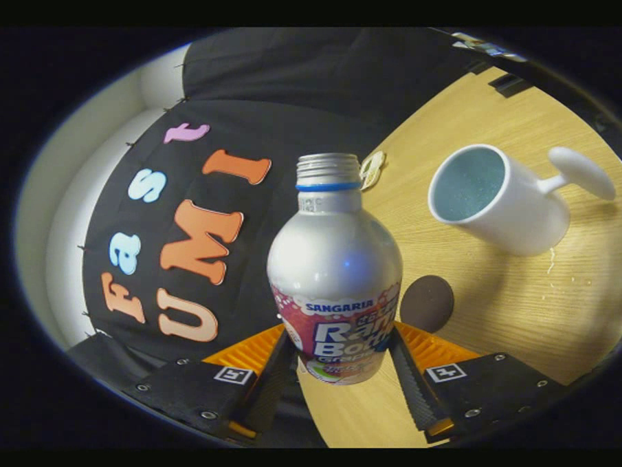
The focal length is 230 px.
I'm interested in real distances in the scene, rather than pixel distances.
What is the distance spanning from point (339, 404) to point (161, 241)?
2.556ft

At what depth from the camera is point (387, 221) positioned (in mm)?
300

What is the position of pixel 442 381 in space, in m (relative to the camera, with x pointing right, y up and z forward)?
(0.045, -0.059, 0.052)

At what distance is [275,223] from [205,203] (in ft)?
0.844

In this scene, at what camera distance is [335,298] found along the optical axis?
8.0 cm

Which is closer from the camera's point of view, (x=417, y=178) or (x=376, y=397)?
(x=376, y=397)

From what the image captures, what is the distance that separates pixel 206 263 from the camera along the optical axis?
0.703 meters

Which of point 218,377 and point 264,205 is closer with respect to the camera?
point 218,377

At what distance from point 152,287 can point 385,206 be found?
2.781ft

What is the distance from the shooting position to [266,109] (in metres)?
0.666

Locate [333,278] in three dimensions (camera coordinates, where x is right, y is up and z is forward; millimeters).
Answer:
(8, -19, 79)

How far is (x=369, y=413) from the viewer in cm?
17.1

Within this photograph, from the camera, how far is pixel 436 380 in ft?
0.175

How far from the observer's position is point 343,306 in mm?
81

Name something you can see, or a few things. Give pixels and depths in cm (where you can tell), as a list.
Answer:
- white cup (496,200)
- wooden table (506,320): 8.9 cm
- silver aluminium bottle (335,265): 7.9 cm
- dark round coaster (427,303): 17.2 cm

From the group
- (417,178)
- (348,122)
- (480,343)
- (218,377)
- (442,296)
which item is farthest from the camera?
(348,122)

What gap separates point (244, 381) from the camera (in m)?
0.064
